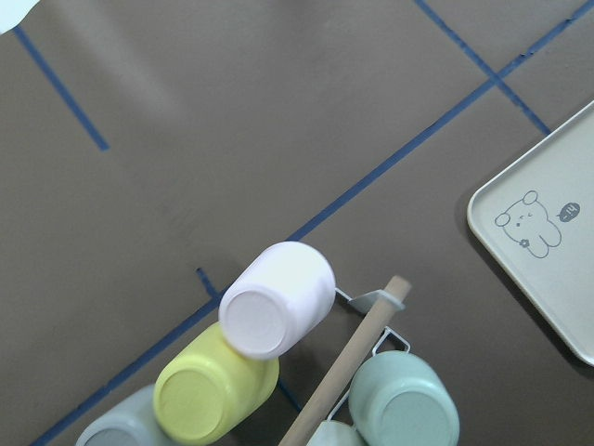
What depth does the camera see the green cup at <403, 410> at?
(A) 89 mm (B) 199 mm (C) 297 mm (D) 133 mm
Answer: (C)
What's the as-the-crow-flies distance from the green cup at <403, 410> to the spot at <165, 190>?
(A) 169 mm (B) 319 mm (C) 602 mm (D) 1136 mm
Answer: (B)
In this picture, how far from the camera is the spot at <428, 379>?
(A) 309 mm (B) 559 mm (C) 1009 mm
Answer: (A)
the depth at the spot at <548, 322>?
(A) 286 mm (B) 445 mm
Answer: (B)
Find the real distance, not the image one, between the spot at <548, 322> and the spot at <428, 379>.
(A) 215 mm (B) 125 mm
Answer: (A)
